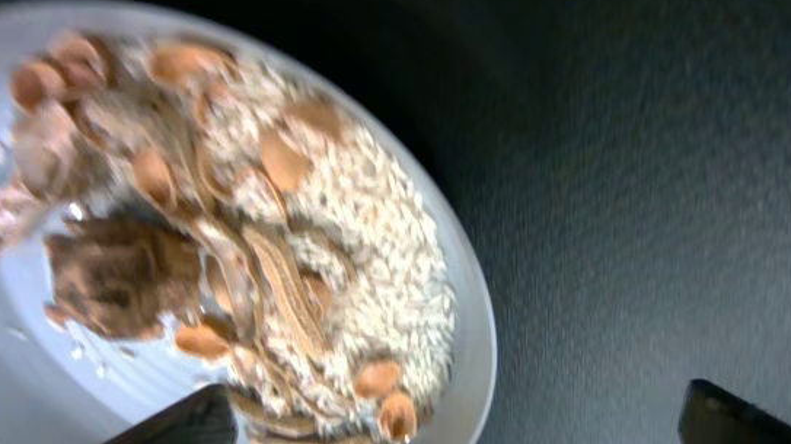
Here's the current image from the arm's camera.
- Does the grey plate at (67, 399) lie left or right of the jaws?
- Going by the photo, left.
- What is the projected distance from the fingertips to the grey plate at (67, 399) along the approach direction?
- Roughly 2.4 inches.
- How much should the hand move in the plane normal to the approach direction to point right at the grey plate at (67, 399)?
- You'd move 5.8 inches to the left and 2.3 inches down.
